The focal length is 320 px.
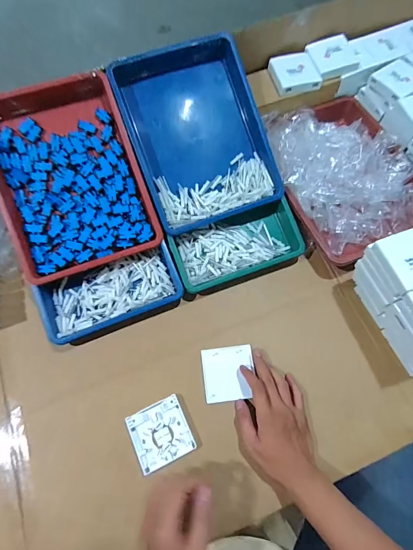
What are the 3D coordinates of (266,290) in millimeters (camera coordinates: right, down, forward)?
(113, 29, 607)

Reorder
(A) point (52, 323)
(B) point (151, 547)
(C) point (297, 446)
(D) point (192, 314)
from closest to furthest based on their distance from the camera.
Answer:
1. (B) point (151, 547)
2. (C) point (297, 446)
3. (A) point (52, 323)
4. (D) point (192, 314)

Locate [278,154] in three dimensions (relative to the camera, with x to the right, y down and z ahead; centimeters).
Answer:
(14.0, -23.5, 62.3)

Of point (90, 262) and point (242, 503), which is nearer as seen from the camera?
point (242, 503)

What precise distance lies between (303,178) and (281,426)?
0.436 meters

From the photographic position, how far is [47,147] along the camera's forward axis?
55.4 cm

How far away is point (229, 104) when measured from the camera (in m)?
0.602

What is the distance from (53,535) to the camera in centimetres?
47.0

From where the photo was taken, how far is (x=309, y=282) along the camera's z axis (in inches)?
23.71

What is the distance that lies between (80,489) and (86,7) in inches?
107.04

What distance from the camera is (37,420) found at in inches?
20.79

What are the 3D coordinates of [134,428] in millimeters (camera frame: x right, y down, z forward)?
(-114, 244, 510)

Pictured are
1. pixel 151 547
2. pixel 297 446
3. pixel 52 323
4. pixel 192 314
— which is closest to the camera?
pixel 151 547

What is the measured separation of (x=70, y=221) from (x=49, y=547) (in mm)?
497

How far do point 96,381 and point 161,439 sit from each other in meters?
0.149

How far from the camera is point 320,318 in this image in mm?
579

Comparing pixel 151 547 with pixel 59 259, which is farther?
pixel 59 259

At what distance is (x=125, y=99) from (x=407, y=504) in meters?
0.780

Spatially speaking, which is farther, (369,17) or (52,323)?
(369,17)

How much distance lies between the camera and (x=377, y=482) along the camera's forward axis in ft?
1.589

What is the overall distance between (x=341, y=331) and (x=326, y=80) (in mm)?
496

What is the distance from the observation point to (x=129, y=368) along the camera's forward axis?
573 mm

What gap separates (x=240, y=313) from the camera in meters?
0.610
